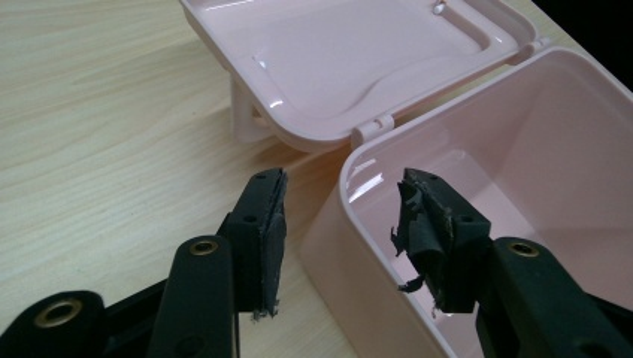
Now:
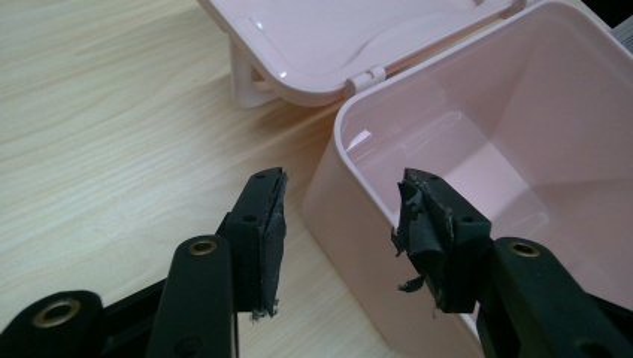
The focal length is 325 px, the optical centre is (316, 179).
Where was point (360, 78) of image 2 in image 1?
[368, 127]
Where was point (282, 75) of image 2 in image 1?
[284, 118]
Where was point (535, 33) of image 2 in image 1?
[540, 78]
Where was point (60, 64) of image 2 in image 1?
[55, 93]
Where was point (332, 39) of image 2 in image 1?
[336, 80]
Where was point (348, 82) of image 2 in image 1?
[355, 131]
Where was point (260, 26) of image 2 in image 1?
[263, 64]
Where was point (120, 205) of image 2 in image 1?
[107, 243]
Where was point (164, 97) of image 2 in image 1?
[161, 129]
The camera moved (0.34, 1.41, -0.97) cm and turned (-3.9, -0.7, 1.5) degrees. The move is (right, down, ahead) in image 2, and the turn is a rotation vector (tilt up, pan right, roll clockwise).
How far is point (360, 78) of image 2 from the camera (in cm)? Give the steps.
In image 1: (368, 127)
Lens distortion: small
Corrected for the turn = (368, 127) rotated by (3.9, 0.7, -1.5) degrees = (371, 102)
Shift in y = 102 - 78 = 24 px
Pixels from centre = 102 - 179 = -77 px
Depth = (focal length × move down - pixels from centre × move ahead) / shift = (325 × 1.41 - (-77) × (-0.97)) / 24 = (458.25 - 74.69) / 24 = 383.56 / 24 = 16.0 cm
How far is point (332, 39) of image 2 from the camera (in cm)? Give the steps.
In image 1: (336, 80)
Lens distortion: small
Corrected for the turn = (336, 80) rotated by (3.9, 0.7, -1.5) degrees = (338, 55)
Shift in y = 55 - 39 = 16 px
Pixels from centre = 55 - 179 = -124 px
Depth = (focal length × move down - pixels from centre × move ahead) / shift = (325 × 1.41 - (-124) × (-0.97)) / 16 = (458.25 - 120.28) / 16 = 337.97 / 16 = 21.1 cm
